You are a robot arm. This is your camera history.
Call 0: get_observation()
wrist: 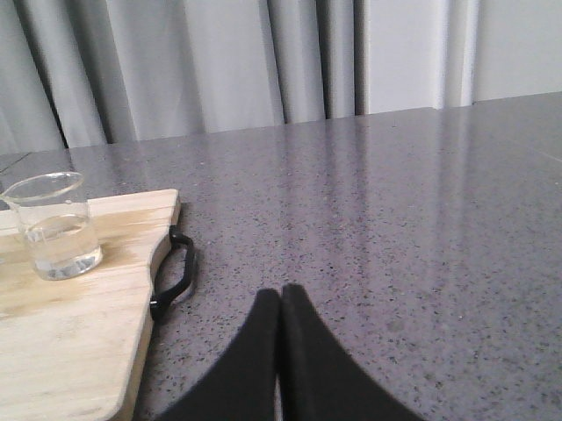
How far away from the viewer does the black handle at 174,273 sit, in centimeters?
Approx. 31.8 cm.
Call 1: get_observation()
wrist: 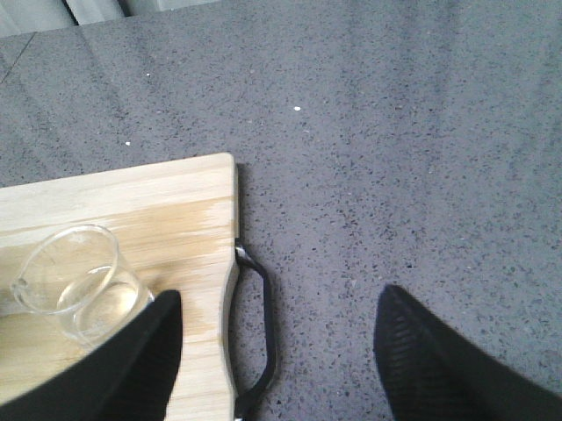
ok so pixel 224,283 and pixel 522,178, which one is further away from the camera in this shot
Pixel 522,178.
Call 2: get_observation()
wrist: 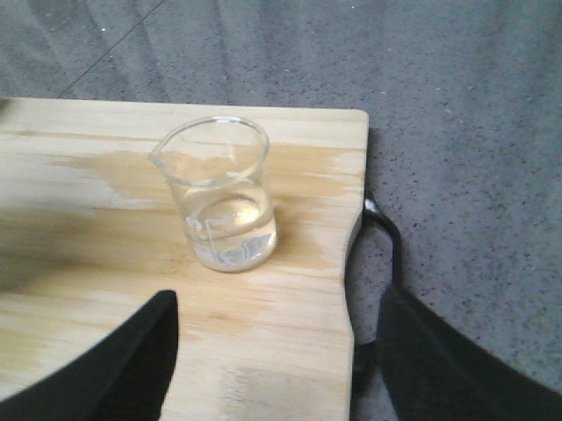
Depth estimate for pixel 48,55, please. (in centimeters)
Approx. 45.9 cm.
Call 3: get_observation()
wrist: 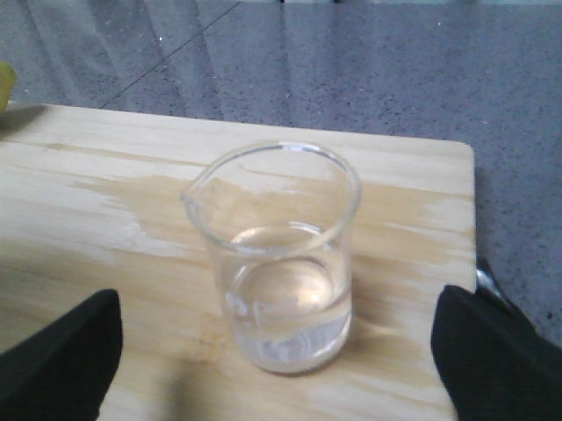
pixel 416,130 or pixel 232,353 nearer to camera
Pixel 232,353.
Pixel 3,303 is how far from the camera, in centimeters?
Approx. 17.5 cm.
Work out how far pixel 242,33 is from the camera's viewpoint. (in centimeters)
Approx. 46.4 cm.
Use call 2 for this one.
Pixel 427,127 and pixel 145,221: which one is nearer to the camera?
Pixel 145,221.
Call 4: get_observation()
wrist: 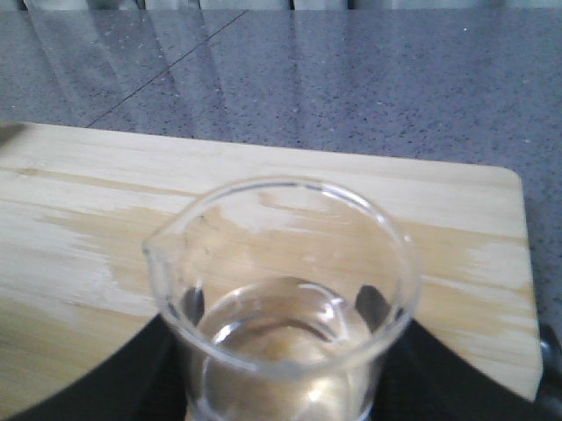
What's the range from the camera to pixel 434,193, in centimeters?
Approx. 18.6 cm.
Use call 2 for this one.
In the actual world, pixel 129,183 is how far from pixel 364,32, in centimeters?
Approx. 30.4 cm.
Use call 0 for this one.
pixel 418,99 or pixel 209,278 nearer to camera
Pixel 209,278.
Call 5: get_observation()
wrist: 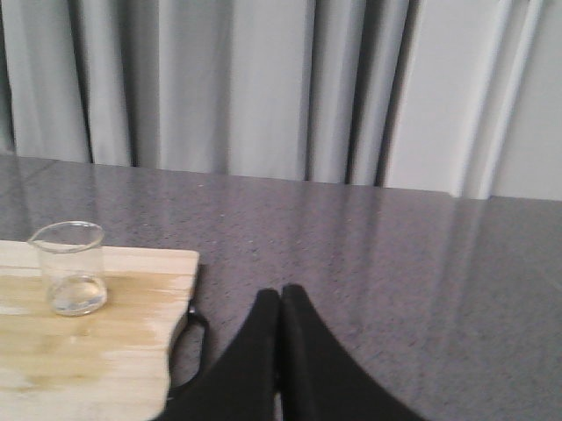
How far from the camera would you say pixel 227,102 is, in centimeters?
Approx. 71.9 cm.
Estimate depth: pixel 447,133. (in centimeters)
Approx. 73.7 cm.
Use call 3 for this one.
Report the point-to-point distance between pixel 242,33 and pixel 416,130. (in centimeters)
Approx. 26.0 cm.
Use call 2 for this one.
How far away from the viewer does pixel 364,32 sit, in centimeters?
Approx. 44.9 cm.
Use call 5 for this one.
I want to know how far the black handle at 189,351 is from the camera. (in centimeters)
Approx. 33.8 cm.
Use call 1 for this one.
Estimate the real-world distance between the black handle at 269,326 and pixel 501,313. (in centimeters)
Approx. 12.6 cm.
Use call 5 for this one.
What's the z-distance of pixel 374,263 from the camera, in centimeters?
Approx. 50.2 cm.
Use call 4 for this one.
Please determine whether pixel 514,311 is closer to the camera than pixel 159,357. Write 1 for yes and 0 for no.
0
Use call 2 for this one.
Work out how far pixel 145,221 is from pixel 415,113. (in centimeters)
Approx. 21.5 cm.
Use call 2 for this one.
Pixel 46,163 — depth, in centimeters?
Approx. 28.6 cm.
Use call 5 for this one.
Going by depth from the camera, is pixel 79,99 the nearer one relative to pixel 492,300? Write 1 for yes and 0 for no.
0
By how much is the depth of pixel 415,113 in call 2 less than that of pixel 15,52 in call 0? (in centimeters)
32.1 cm.
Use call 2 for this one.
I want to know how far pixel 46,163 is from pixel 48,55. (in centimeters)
Approx. 23.5 cm.
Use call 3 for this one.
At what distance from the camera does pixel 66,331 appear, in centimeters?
Approx. 9.0 cm.
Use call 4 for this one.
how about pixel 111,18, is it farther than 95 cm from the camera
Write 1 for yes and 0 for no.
0
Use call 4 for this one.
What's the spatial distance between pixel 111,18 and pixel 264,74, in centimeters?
Approx. 30.6 cm.
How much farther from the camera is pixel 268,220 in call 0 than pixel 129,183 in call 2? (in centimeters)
12.2 cm.
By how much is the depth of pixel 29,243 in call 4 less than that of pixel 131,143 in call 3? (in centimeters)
7.9 cm.
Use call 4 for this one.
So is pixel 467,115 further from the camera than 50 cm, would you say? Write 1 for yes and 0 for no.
0
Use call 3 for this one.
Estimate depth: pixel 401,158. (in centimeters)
Approx. 23.0 cm.
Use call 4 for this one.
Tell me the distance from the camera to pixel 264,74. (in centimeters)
Approx. 36.1 cm.
